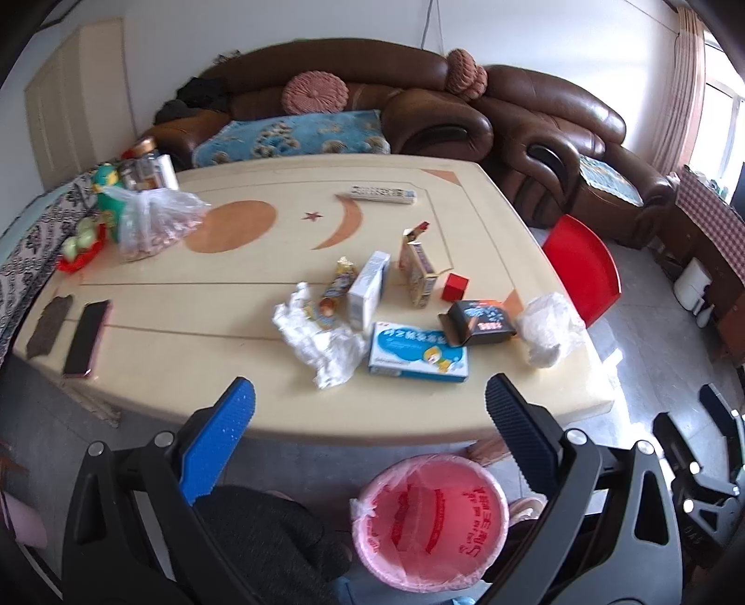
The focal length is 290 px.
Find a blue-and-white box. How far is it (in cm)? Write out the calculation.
Pixel: (409, 352)
Edges: (371, 346), (467, 359)
Span in pixels = √((467 − 371)² + (359 − 346)²) = 97 px
Physical span ≈ 11.3 cm
Distance from the camera = focal length × physical span ÷ span in pixels = 290 × 11.3 ÷ 97 = 33.8 cm
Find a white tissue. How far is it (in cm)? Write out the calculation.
Pixel: (335, 352)
Edges: (280, 304), (352, 373)
Span in pixels = √((352 − 280)² + (373 − 304)²) = 100 px
Physical span ≈ 11.9 cm
Distance from the camera = focal length × physical span ÷ span in pixels = 290 × 11.9 ÷ 100 = 34.5 cm
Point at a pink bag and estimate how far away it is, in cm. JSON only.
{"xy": [430, 521], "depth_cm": 52.3}
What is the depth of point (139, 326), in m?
0.35
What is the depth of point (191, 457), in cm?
6.1
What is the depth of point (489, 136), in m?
1.06
